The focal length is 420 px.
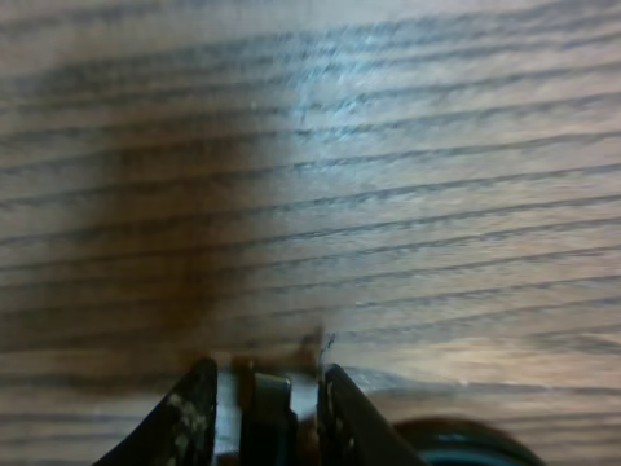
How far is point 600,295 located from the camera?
0.372 ft

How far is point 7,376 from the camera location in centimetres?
8.8

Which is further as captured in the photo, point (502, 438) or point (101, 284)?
point (502, 438)

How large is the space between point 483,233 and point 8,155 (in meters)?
0.11

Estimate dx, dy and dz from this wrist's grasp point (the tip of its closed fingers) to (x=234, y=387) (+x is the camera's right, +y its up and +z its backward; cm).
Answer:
(-0.9, -0.3, -0.4)

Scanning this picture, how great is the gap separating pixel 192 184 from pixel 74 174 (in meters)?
0.02

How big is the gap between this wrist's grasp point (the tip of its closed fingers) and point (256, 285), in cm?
2.2

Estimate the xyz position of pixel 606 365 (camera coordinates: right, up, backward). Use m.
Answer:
(0.078, -0.035, -0.118)

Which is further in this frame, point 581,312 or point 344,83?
point 581,312

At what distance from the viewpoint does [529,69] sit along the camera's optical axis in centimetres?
9.8

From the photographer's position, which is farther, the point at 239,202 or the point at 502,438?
the point at 502,438

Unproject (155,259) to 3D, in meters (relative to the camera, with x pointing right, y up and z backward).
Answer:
(-0.034, -0.006, -0.089)

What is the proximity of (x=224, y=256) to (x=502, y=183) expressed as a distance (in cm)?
6.7

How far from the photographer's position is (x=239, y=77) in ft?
0.28

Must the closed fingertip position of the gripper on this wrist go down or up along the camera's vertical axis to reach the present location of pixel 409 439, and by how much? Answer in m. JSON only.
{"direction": "down", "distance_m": 0.019}

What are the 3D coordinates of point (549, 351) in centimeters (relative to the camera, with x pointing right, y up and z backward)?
(6.2, -3.1, -11.4)

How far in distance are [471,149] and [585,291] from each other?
0.162 ft

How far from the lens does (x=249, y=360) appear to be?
9.8cm

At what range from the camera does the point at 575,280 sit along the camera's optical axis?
0.364 ft

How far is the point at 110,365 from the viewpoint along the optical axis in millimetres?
92

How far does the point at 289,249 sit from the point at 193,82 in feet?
0.13

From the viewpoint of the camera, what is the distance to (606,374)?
4.68 inches

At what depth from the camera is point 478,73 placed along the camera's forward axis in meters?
0.10

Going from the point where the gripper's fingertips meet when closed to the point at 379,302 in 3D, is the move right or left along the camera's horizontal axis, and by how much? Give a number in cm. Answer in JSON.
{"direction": "right", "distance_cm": 2.5}
